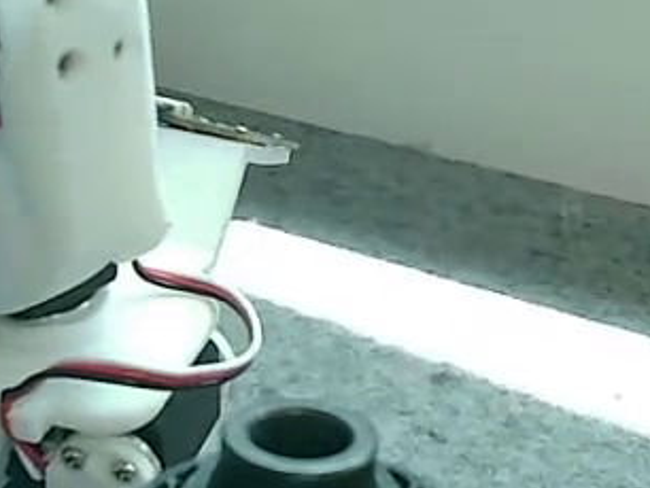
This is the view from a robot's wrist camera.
Prompt: Check: the surface at (88, 132) nearer than 30 cm to camera? Write 1 for yes and 0 for no.
Response: 1

Prompt: If I'm looking through this camera, how far away is the surface at (640, 425)? Give it in cm.
Response: 32.8 cm

Prompt: Tell me the distance from the viewpoint to the surface at (389, 145). Give it in cm.
Response: 51.7 cm

Prompt: does the surface at (572, 329) sit further than 80 cm away from the lens
Write 1 for yes and 0 for no.
Response: 0

Prompt: What's the spatial distance between the surface at (215, 24) and the surface at (88, 132)? Give it in cm.
Response: 38.8 cm

Prompt: Depth comparison between the surface at (215, 24) and the surface at (621, 385): which is farther?
Response: the surface at (215, 24)

